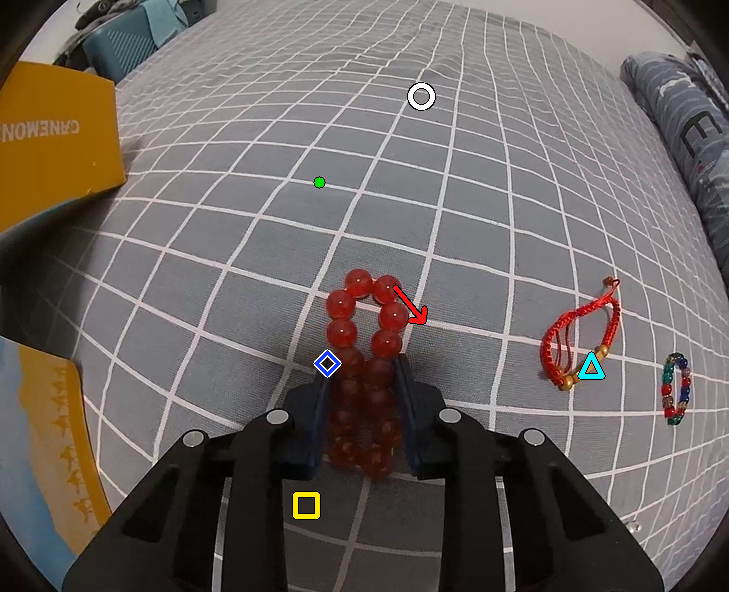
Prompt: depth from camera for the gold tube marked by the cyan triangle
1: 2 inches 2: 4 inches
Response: 2

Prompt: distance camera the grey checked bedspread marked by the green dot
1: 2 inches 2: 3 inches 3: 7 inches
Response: 3

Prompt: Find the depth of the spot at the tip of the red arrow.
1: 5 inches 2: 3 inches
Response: 1

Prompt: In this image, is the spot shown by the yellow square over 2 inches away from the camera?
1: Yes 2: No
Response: 1

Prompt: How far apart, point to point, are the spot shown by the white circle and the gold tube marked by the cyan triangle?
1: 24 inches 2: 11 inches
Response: 2

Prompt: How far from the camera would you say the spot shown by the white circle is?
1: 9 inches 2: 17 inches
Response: 1

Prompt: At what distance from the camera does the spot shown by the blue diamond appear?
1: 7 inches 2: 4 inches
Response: 2

